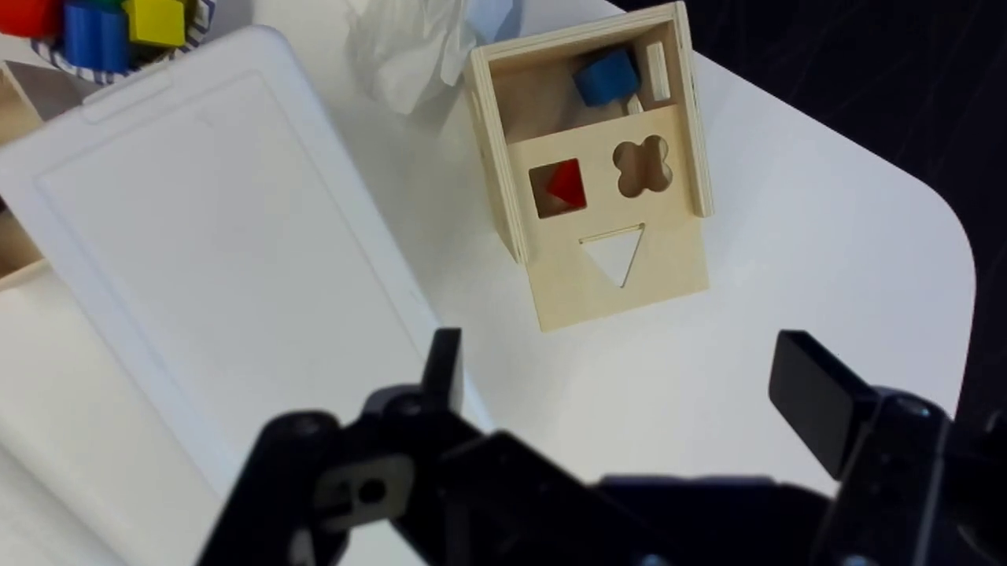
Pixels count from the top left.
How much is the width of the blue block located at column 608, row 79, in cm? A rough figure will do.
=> 3 cm
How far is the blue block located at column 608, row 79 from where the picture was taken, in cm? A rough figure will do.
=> 44 cm
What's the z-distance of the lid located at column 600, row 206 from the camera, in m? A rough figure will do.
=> 0.39 m
